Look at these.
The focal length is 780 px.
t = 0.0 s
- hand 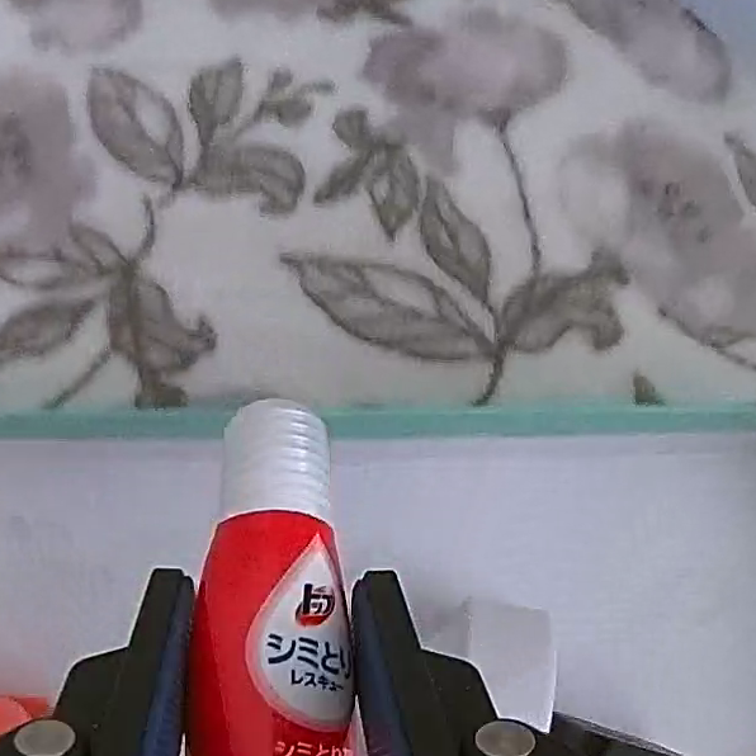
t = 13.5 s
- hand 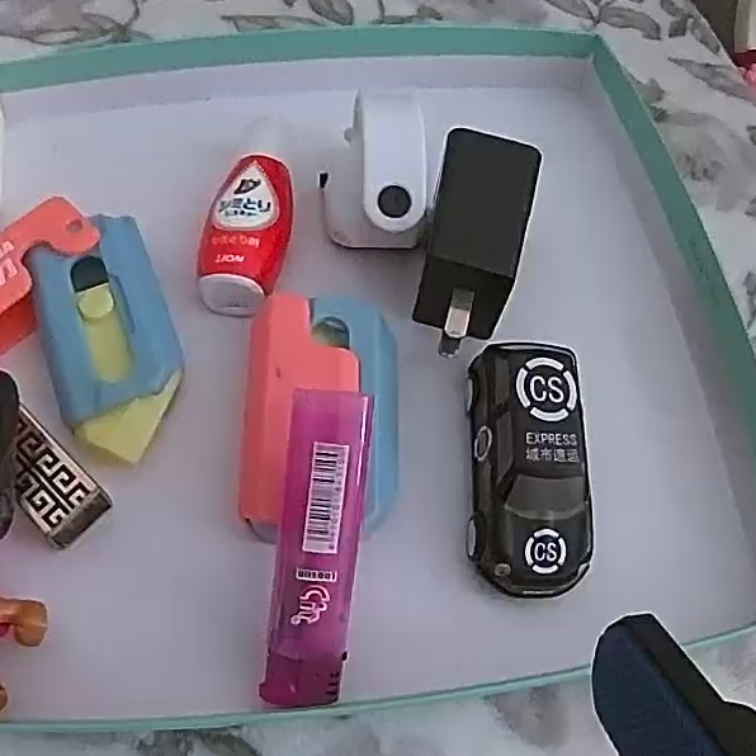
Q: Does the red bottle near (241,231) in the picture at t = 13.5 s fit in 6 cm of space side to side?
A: yes
